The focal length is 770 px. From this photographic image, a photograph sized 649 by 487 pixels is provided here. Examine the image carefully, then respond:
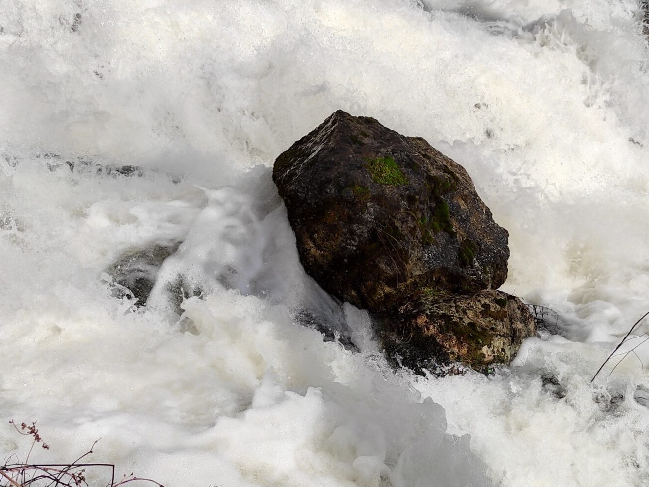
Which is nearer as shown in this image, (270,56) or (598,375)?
(598,375)

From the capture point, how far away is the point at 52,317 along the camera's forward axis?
15.0ft

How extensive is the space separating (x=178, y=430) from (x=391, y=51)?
5.05 metres

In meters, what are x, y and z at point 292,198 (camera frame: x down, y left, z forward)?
(-0.29, 0.22, 5.05)

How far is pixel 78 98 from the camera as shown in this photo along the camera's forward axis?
6.72 metres

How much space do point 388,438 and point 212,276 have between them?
1.72 m

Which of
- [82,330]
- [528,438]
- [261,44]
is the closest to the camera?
[528,438]

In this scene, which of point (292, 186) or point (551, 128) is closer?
point (292, 186)

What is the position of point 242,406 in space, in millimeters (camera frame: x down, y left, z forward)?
(856, 432, 3998)

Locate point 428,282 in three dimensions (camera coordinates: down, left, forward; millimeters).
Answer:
(240, -629, 4731)

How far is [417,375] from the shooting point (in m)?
4.21

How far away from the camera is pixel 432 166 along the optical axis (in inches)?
207

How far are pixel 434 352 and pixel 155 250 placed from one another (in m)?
2.06

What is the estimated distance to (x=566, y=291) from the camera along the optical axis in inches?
222

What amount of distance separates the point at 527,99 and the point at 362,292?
3543mm

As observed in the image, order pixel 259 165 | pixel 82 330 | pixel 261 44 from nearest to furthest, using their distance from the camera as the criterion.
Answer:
pixel 82 330, pixel 259 165, pixel 261 44

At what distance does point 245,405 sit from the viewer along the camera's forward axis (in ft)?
13.1

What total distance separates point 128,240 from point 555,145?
3.88 meters

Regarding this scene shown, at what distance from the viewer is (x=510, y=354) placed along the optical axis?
4.37 metres

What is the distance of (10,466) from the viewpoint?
9.80 feet

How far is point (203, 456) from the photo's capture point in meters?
3.56

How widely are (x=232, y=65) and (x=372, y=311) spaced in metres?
3.44

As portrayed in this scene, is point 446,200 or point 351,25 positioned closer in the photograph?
point 446,200
